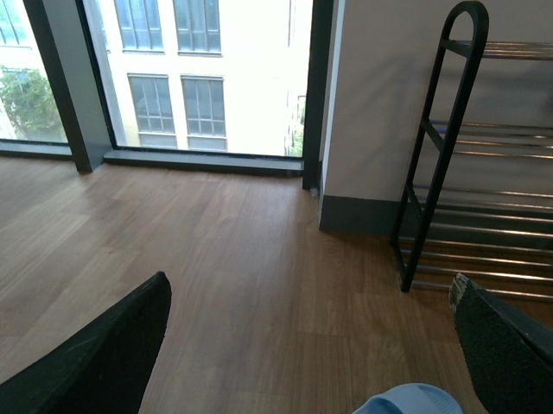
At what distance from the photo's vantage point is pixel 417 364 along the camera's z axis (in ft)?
2.131

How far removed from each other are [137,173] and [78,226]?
1.301 feet

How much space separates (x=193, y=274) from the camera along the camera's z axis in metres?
0.855

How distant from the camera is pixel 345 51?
74.2cm

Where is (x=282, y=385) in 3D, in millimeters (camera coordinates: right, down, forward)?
(12, 314, 620)

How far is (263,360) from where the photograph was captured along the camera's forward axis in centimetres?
66.2

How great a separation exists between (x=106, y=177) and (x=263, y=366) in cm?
104.4

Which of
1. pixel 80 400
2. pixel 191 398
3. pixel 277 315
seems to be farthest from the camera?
pixel 277 315

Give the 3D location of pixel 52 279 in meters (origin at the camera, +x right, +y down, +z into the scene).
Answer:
(-0.550, 0.167, 0.840)

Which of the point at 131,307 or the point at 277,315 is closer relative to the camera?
the point at 131,307

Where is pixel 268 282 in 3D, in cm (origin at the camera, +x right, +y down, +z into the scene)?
(-1.9, 17.1, 83.6)

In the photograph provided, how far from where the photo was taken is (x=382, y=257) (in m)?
0.919

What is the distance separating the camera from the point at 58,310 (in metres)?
0.759

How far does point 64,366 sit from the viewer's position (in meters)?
0.063

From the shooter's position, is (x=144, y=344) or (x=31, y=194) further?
(x=31, y=194)

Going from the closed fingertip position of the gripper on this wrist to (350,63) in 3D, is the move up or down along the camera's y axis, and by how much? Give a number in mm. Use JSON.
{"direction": "up", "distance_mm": 348}

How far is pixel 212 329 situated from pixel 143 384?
2.215 feet

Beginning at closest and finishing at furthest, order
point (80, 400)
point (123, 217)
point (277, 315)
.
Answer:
point (80, 400), point (277, 315), point (123, 217)

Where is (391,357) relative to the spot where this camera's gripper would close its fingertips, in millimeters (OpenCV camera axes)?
(215, 260, 561)

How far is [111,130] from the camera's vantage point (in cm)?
149.6

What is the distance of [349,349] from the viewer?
680 mm

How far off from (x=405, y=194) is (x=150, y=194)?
85.1 cm

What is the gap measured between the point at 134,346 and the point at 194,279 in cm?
79.3

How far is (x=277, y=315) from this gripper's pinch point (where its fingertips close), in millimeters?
681

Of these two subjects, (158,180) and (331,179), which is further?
(158,180)

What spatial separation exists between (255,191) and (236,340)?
65.6 centimetres

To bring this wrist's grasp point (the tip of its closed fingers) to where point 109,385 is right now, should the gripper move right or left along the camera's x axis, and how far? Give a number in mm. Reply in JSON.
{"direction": "left", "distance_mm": 43}
